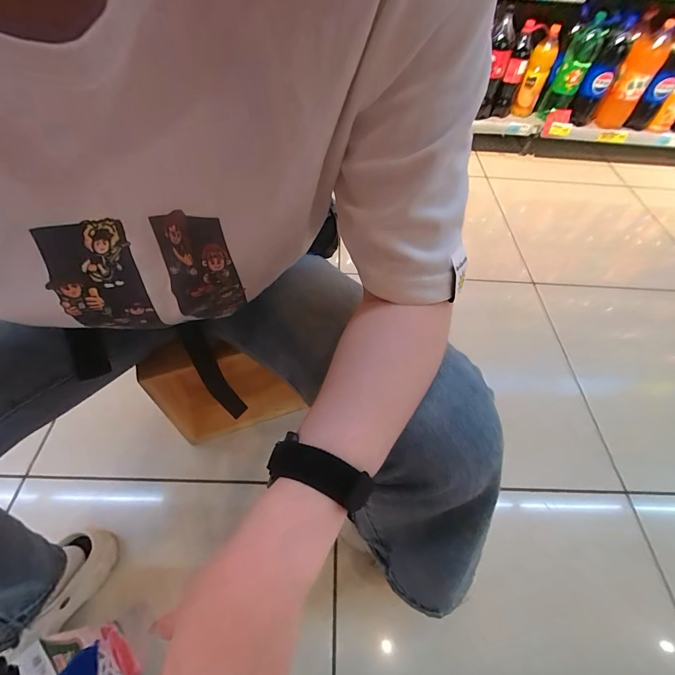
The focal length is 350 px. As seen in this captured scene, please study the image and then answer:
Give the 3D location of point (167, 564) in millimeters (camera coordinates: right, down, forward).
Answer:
(-298, 399, 608)

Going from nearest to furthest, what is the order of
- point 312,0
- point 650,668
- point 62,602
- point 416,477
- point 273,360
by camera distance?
1. point 312,0
2. point 416,477
3. point 273,360
4. point 62,602
5. point 650,668

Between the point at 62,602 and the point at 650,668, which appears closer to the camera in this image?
the point at 62,602

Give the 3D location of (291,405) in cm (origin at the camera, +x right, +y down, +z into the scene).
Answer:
(-10.0, 14.6, 74.4)

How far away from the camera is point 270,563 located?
0.169 metres

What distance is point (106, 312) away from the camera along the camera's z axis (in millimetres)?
241

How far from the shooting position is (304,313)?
36.2 cm

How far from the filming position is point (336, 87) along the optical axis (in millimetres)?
165

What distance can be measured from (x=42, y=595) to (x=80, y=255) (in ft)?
1.702

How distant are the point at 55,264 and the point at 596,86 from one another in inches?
64.66

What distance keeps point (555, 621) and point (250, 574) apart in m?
0.869

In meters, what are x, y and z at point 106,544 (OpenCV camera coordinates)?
(-0.390, 0.349, 0.583)

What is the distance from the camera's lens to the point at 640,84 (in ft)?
3.752

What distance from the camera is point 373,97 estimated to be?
0.174m

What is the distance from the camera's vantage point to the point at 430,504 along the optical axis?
0.295 m

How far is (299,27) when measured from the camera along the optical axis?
152 millimetres

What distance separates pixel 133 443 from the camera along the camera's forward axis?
2.263 ft

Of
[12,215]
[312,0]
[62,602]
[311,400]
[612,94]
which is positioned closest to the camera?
[312,0]

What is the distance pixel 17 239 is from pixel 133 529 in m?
0.623

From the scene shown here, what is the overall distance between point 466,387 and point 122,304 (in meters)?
0.258

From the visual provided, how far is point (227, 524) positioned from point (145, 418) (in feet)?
0.883

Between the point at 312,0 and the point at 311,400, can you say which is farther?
the point at 311,400

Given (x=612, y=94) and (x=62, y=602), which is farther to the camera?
(x=612, y=94)
